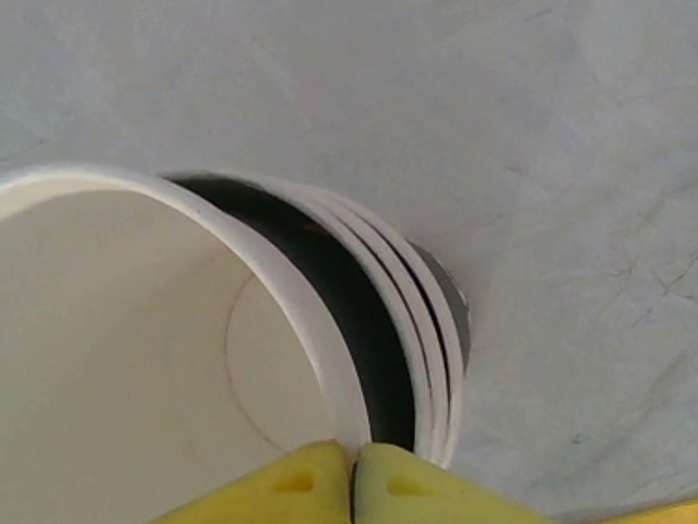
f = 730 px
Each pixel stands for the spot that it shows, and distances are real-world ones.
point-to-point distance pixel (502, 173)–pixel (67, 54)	19.0 centimeters
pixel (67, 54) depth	30.5 centimeters
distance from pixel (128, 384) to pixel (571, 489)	16.1 centimeters
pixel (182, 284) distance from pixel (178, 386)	2.6 centimeters
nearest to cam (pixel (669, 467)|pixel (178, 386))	pixel (178, 386)
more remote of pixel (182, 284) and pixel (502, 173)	pixel (502, 173)
